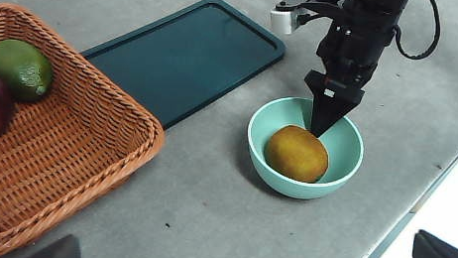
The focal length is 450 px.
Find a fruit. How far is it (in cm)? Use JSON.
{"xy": [15, 61], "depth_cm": 47.0}
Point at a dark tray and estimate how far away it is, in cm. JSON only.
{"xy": [179, 62], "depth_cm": 59.4}
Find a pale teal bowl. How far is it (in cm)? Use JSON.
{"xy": [341, 140], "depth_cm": 49.7}
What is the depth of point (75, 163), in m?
0.459
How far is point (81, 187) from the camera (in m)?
0.380
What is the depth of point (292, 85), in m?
0.597
